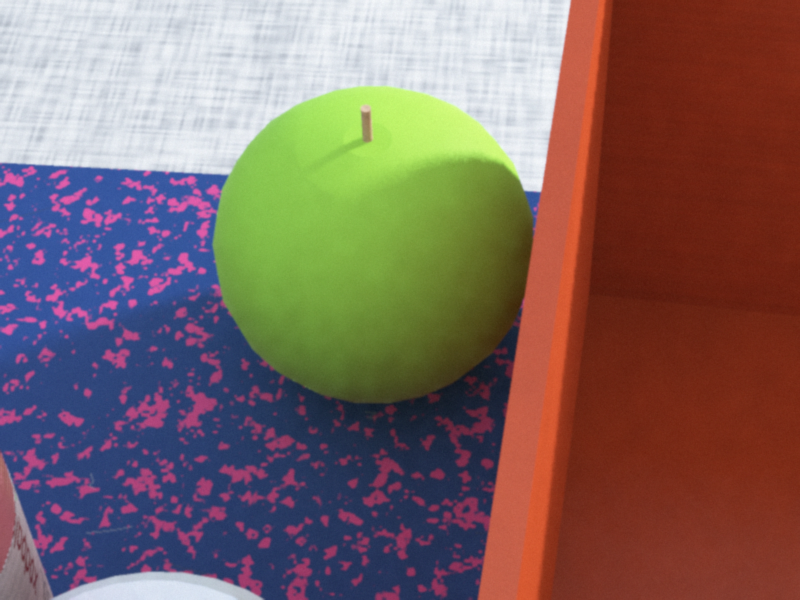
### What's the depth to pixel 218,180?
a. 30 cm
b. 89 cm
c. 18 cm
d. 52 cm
d.

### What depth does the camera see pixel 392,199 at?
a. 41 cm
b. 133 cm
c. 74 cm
a.

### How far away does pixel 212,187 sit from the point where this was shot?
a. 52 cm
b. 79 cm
a.

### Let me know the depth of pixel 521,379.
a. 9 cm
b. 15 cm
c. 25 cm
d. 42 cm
c.

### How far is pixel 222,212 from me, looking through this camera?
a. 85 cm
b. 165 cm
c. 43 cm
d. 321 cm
c.

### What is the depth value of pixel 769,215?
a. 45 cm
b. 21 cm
a.

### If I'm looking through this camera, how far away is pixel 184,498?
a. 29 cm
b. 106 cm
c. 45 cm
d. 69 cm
c.

